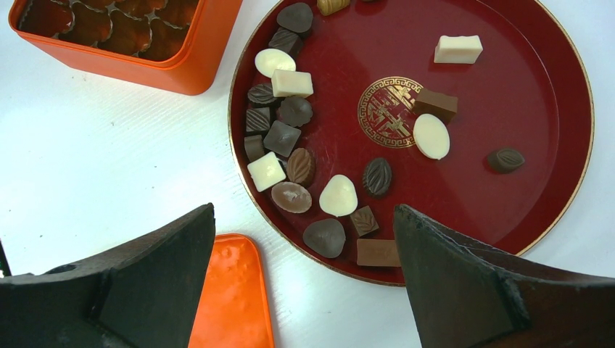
Operator: how far away is the spot at pixel 612,139 from the camera in this shot
Round it.
Robot: 27 cm
Operator: Give the depth of the spot at pixel 182,233 relative to the camera. Round it.
Robot: 11 cm
Operator: Measured from the camera, is the spot at pixel 434,317 farther than the spot at pixel 46,235?
Robot: No
Operator: how far away is the spot at pixel 46,216 from the camera in this shot
Round it.
Robot: 31 cm
Operator: Which is farther out, the spot at pixel 231,280 or the spot at pixel 35,193?
Robot: The spot at pixel 35,193
